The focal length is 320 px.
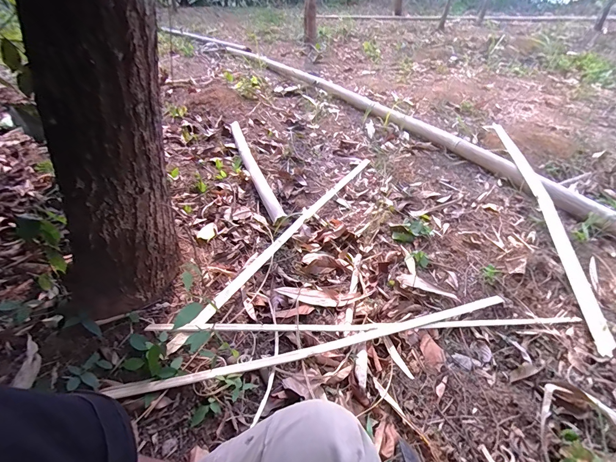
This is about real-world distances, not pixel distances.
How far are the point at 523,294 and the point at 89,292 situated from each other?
1.032 m

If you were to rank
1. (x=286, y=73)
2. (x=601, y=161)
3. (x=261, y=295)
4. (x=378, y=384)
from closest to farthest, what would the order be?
(x=378, y=384) < (x=261, y=295) < (x=601, y=161) < (x=286, y=73)

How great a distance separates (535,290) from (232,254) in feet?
2.642

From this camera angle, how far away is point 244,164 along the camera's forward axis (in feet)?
4.278

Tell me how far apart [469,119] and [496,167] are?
26.66 inches

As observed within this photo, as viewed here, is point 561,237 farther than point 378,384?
Yes

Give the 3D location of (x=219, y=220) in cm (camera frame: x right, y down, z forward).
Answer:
(-28.6, -3.3, 104.2)

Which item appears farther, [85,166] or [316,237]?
[316,237]

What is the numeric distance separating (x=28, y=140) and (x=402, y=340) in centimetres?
220.6

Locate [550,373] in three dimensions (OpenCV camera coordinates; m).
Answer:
(0.500, 0.295, 0.666)

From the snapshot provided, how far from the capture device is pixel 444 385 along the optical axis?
2.088 feet

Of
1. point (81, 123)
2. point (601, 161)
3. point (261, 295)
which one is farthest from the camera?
point (601, 161)

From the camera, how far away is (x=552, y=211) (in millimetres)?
1021

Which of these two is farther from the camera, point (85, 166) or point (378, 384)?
point (378, 384)

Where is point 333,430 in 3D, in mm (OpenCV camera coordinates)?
(29, 227, 368)

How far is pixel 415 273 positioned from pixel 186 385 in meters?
0.608

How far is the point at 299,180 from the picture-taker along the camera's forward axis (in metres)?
1.249

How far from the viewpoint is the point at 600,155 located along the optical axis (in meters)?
1.391

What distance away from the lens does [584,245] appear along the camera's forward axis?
92.6 centimetres

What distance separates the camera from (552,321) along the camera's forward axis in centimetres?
76.1

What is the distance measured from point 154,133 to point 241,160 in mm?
731

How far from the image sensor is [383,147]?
59.49 inches

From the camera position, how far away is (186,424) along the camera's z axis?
0.582 metres
